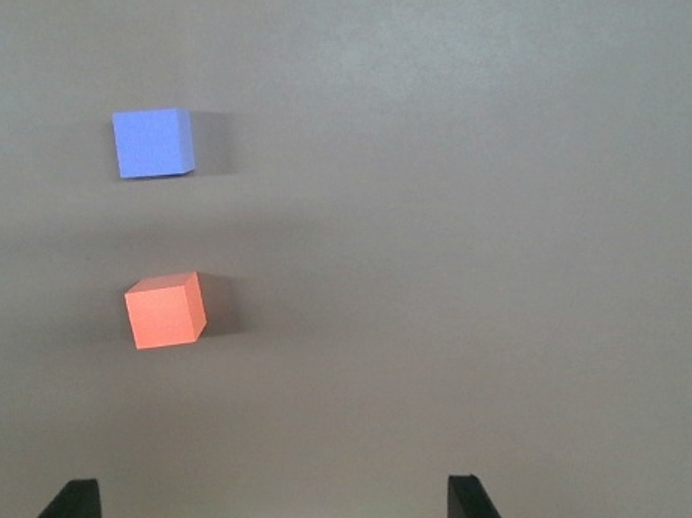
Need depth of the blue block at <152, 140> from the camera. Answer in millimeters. Approximately 544 mm
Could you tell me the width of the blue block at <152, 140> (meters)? Approximately 0.071 m
